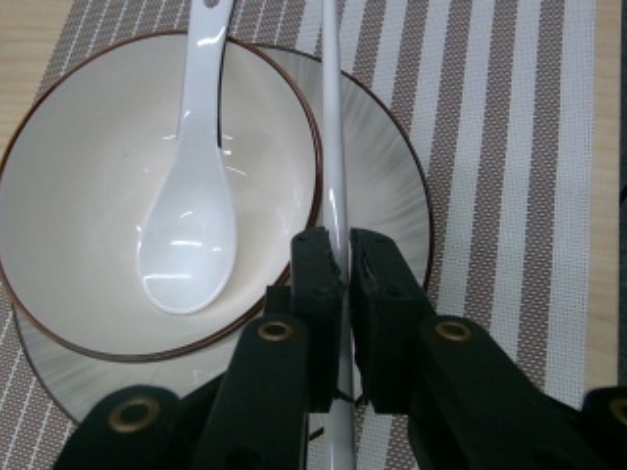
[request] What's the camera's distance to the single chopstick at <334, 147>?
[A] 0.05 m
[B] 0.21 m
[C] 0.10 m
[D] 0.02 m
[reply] C
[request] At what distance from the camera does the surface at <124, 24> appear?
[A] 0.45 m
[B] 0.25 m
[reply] B
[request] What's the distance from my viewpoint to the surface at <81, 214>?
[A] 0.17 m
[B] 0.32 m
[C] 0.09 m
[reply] A
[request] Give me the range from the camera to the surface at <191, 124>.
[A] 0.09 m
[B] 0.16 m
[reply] B
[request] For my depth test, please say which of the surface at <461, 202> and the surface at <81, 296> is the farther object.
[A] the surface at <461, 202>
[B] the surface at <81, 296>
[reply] A
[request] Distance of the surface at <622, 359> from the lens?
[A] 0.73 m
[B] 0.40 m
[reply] A
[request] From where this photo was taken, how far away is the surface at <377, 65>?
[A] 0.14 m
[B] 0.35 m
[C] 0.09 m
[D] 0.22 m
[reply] D
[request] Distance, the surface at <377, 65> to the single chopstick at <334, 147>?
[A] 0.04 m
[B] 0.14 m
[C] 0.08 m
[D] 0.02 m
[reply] B
